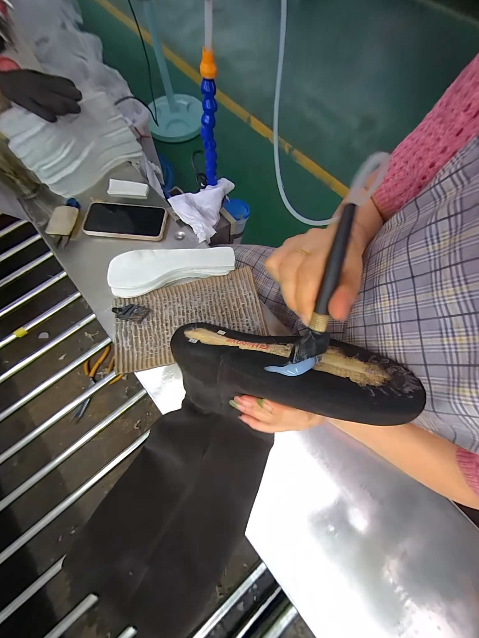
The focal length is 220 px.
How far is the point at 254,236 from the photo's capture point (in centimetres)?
224.2

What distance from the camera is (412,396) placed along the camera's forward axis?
18.2 centimetres

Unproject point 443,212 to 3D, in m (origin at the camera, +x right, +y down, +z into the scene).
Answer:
(0.183, -0.095, 0.196)

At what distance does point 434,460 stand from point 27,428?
2.748ft

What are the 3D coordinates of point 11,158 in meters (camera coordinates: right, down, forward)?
(-0.439, -0.310, 0.420)

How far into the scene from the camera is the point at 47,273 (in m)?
0.534

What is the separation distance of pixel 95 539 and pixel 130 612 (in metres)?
0.104

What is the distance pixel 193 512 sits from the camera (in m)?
0.323

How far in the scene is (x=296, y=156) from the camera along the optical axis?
149.8cm

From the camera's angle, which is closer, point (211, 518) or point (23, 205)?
point (211, 518)

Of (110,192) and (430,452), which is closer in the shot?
(430,452)

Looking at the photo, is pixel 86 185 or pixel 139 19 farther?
pixel 139 19

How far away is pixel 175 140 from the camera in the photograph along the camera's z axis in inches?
57.66

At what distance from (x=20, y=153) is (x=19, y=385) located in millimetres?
543

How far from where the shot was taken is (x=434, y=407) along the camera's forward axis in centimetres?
20.4

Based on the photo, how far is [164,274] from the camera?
38.7cm

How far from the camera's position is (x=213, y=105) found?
30.0 cm

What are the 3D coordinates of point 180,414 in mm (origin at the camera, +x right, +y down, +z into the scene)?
(-86, 140, 319)

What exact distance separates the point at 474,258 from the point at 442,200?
6.8 cm

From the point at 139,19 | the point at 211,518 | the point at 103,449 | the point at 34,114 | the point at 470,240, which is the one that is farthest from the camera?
the point at 139,19

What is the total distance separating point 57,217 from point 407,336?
0.615 m

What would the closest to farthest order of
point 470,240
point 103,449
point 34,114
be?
point 470,240
point 34,114
point 103,449

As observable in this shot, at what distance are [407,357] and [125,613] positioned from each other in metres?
0.491
